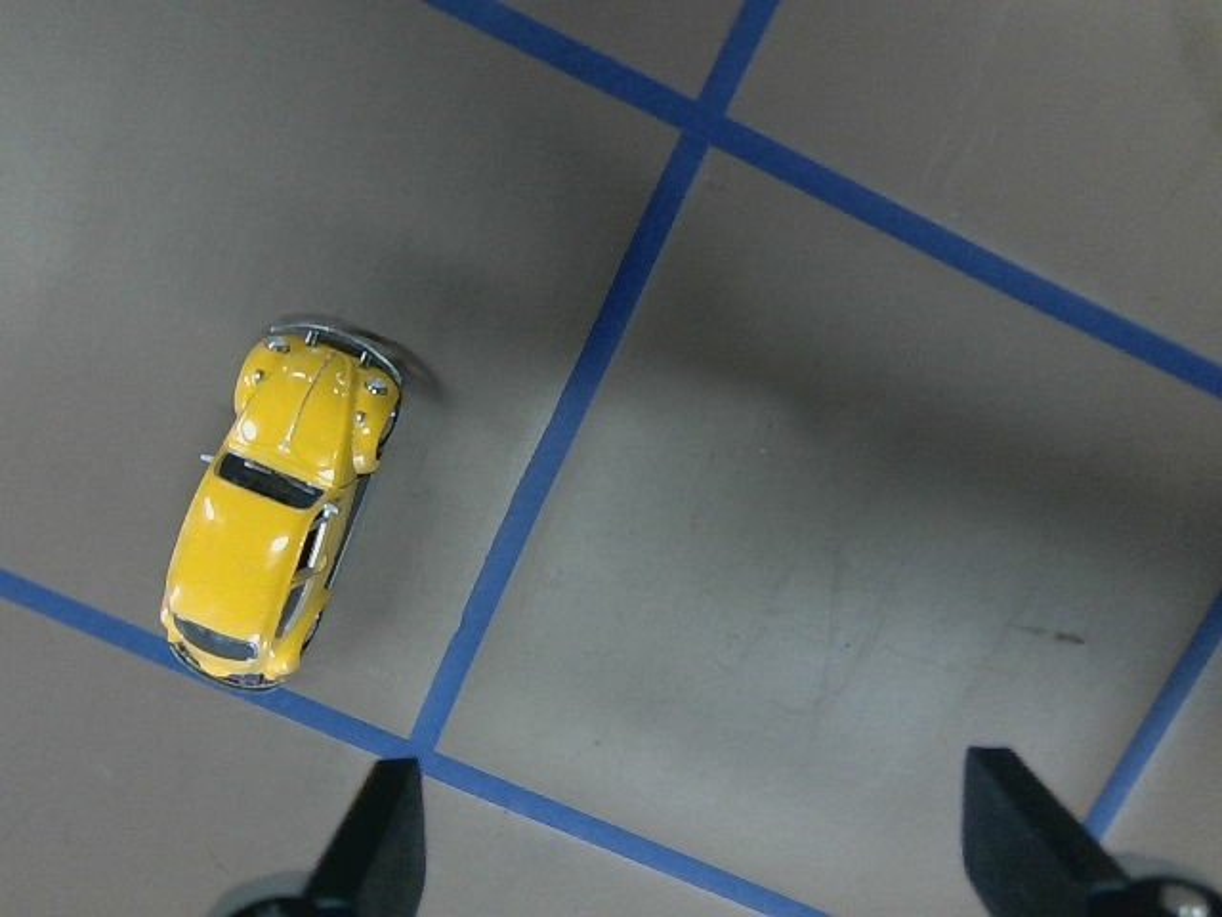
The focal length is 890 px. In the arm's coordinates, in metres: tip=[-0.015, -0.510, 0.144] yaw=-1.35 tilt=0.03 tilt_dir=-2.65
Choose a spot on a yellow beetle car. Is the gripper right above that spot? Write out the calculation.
Yellow beetle car: at (264, 533)
Where the gripper would land: (651, 566)
Gap right in the image ≈ -0.117 m
Gap up in the image ≈ 0.024 m
Image right, in the arm's axes = (cos(yaw), sin(yaw)) = (cos(-1.35), sin(-1.35)) = (0.219, -0.976)
Image up, in the arm's axes = (-sin(yaw), cos(yaw)) = (0.976, 0.219)
Move = gap right × image right + gap up × image up = -0.117 × (0.219, -0.976) + 0.024 × (0.976, 0.219) = (-0.002, 0.119) m
Target = tip + move = (-0.015, -0.510) + (-0.002, 0.119) = (-0.017, -0.391) m
Length of the move = √((-0.002)² + 0.119²) = 0.119 m
Lined up (within 0.02 m)? 0.119 ≥ 0.02, so no
